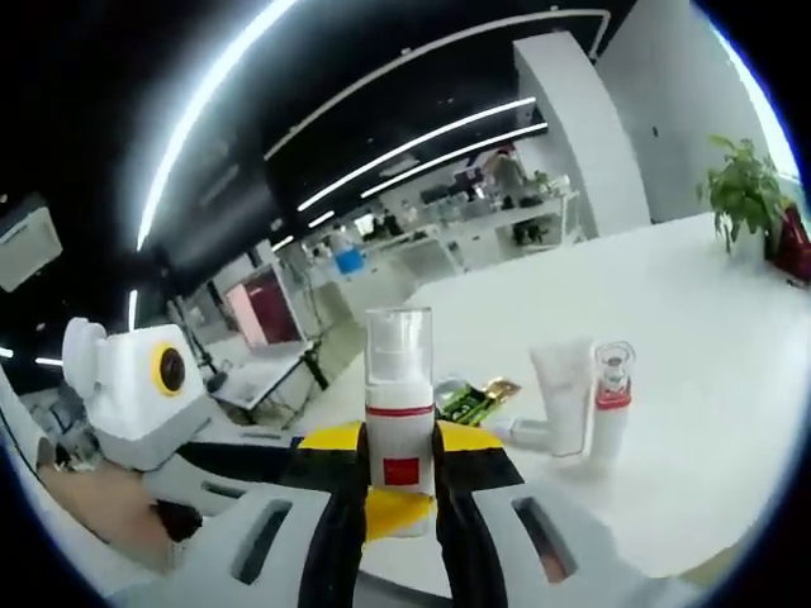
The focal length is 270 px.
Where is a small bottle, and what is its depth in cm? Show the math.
Pixel: (401, 405)
Endpoints: (366, 401), (434, 401)
Size in pixels = 434 - 366 = 68 px
True size ≈ 2.7 cm
Depth = focal length × true size / size in pixels = 270 × 2.7 / 68 = 10.7 cm
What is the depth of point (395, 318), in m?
0.10
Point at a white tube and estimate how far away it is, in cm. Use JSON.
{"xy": [561, 364], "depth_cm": 20.4}
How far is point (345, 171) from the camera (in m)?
4.31
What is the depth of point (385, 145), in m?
3.85
